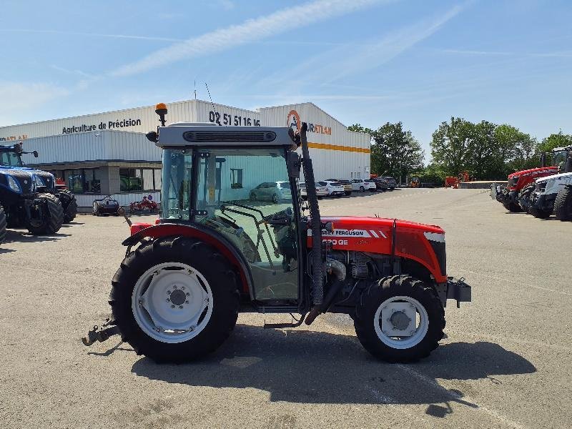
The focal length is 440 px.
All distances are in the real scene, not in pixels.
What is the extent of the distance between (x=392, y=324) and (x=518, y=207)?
1957 centimetres

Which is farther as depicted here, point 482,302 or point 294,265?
point 482,302

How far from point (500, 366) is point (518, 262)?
587 centimetres

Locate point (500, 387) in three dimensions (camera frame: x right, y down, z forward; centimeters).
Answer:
(181, 147, 377)

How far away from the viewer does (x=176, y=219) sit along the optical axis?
4441 mm

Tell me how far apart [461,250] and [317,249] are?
7683mm

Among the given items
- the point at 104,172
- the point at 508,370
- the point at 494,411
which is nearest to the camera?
the point at 494,411

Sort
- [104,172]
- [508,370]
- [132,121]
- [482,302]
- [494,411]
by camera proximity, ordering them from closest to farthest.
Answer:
[494,411]
[508,370]
[482,302]
[104,172]
[132,121]

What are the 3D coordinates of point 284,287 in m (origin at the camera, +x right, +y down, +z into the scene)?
(-0.02, 0.72, 4.36)

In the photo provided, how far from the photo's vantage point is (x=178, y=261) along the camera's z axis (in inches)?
165

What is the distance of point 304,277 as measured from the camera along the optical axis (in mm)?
4363

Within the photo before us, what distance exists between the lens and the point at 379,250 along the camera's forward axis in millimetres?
4488

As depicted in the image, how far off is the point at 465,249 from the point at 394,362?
748 centimetres

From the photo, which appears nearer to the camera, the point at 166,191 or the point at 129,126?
the point at 166,191

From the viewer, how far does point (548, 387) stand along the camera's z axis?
12.3ft

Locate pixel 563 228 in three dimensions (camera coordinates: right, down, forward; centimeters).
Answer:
(909, 46, 1456)

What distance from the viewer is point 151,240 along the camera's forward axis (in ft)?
14.3

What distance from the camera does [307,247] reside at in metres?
4.41

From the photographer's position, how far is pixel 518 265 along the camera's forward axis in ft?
29.4

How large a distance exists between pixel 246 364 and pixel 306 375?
2.03 ft

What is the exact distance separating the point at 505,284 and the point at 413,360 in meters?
4.03

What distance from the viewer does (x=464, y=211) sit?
890 inches

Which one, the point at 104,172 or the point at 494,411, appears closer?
the point at 494,411
